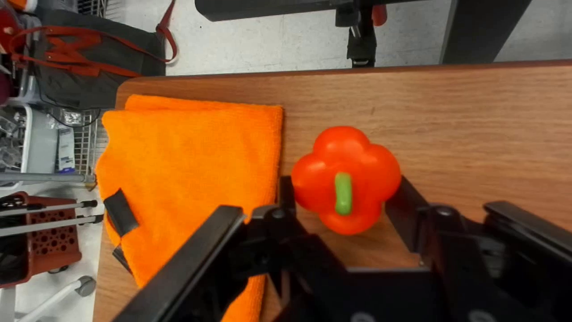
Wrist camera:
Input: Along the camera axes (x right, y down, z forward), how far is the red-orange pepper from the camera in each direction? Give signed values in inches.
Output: (1.0, 0.2, 5.5)
